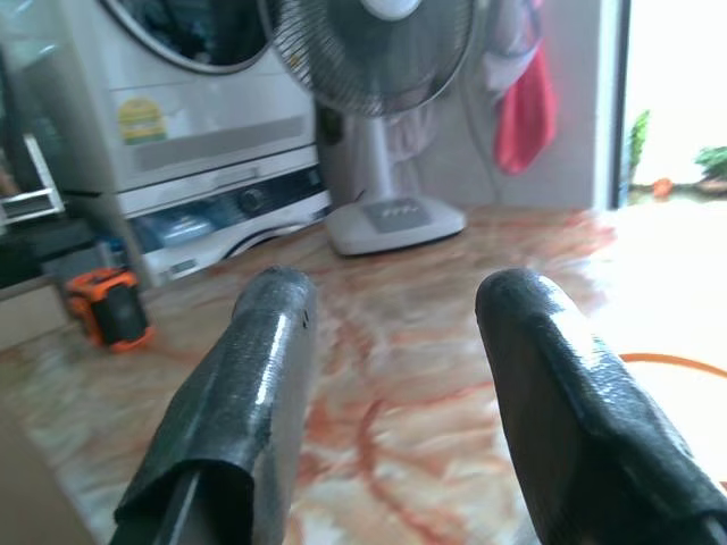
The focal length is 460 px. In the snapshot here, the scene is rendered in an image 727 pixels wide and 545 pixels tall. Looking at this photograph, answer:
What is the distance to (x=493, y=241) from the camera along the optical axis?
78.5cm

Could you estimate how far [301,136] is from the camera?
1.23m

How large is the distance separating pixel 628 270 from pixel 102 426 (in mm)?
642

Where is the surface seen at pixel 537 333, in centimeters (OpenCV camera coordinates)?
(2.7, 1.0, 7.3)

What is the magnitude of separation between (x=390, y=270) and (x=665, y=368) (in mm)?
444

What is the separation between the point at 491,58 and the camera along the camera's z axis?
0.94 m

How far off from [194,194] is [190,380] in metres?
1.07

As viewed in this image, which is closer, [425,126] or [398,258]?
[398,258]

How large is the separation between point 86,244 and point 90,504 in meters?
0.78

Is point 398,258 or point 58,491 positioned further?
point 398,258

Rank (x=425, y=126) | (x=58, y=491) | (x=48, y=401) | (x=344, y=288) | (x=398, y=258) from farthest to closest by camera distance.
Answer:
(x=425, y=126)
(x=398, y=258)
(x=344, y=288)
(x=48, y=401)
(x=58, y=491)

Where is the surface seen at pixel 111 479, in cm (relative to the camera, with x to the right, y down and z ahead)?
(-21.2, 17.2, 37.9)

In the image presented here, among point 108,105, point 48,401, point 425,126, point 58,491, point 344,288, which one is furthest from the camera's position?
point 425,126

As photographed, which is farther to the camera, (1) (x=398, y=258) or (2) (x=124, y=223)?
(2) (x=124, y=223)

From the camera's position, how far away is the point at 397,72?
0.76 meters

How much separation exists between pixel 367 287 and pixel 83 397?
0.37 metres

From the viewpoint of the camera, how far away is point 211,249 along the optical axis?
1.06 meters

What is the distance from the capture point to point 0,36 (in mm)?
1026

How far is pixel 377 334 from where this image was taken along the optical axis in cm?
53.7

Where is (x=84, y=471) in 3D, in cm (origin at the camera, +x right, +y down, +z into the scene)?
(-24.3, 17.1, 39.3)

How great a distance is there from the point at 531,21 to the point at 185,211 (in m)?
0.83

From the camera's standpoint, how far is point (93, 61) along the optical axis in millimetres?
851

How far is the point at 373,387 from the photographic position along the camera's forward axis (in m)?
0.44
